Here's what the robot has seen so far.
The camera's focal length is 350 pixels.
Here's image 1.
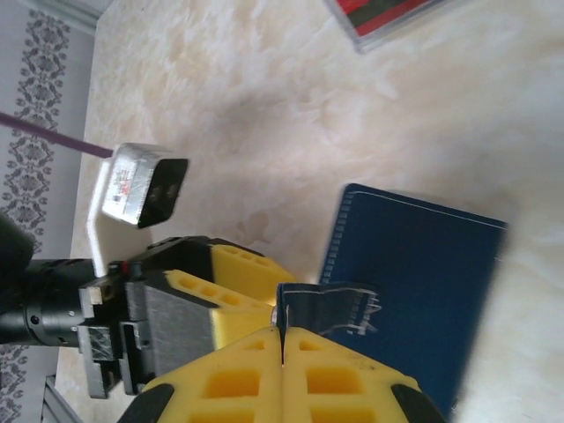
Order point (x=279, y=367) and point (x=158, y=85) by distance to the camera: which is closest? Point (x=279, y=367).
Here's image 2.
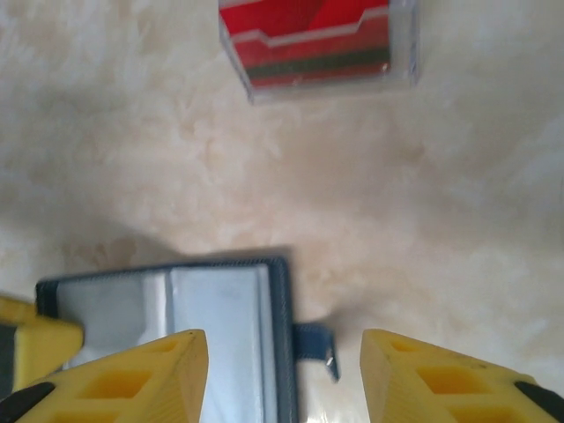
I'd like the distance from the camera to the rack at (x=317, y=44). 0.186 m.
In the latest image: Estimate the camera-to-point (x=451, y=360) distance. 0.071 m.
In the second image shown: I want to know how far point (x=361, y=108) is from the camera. 0.208 m.
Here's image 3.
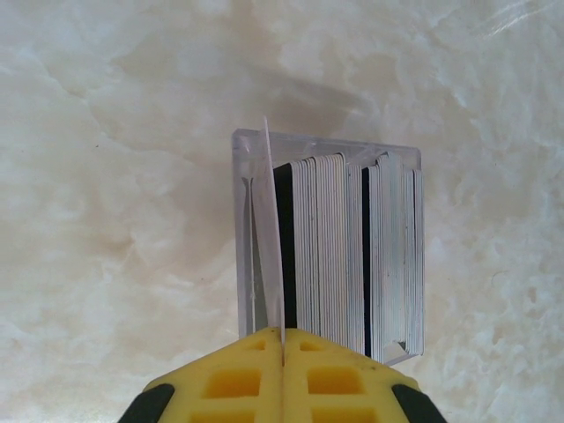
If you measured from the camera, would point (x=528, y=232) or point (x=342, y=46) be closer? Point (x=342, y=46).
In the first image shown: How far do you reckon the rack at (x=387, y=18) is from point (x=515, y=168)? 0.115 m.
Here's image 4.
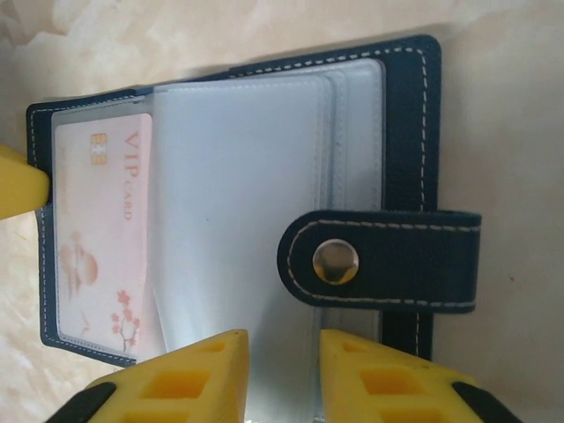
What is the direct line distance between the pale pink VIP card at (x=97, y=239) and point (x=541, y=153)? 0.155 m.
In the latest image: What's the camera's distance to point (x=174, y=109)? 0.113 m.
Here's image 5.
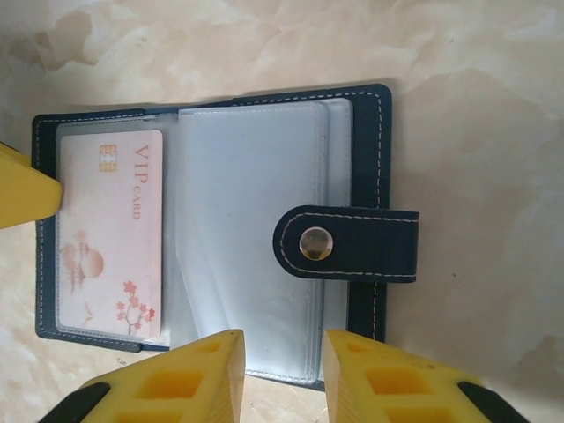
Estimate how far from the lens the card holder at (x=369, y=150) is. 0.116 m.
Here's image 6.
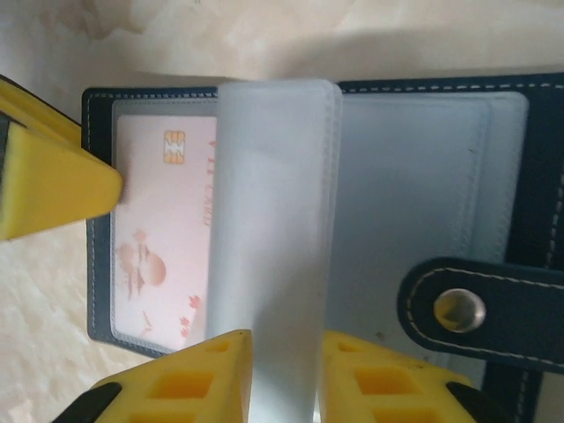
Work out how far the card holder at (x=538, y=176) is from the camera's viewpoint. 0.078 m.
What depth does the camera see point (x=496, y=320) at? 0.075 m.
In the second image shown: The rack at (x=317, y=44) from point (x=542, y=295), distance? 0.172 m.
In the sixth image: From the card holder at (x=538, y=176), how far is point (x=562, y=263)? 0.020 m.
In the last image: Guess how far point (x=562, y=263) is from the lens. 0.076 m.
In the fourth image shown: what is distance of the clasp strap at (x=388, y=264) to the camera 0.079 m.
